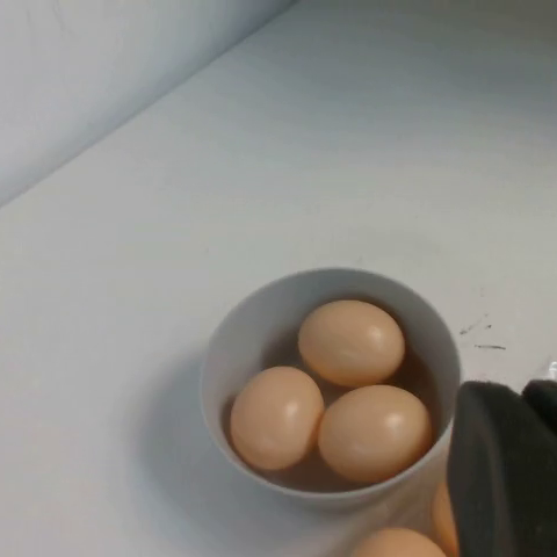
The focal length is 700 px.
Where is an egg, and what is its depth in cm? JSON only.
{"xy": [277, 409], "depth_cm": 33.7}
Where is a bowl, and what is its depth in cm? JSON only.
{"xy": [254, 339], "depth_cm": 37.4}
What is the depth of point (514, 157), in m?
0.455
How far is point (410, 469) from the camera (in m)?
0.298
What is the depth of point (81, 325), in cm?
45.7
